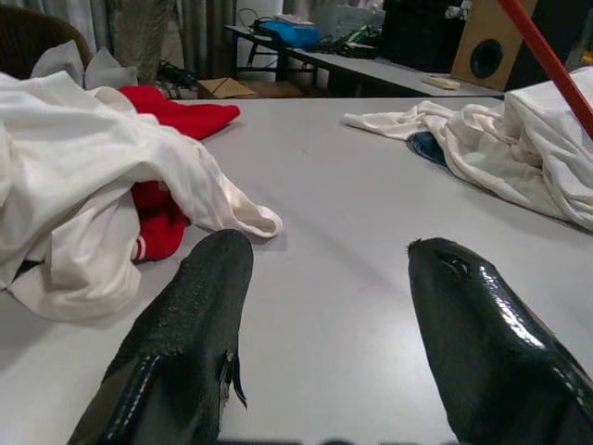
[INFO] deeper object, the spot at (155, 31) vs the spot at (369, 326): the spot at (155, 31)
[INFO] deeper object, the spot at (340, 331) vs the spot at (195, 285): the spot at (340, 331)
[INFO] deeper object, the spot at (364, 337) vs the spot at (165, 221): the spot at (165, 221)
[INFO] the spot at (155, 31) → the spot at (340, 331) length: 123.9 centimeters
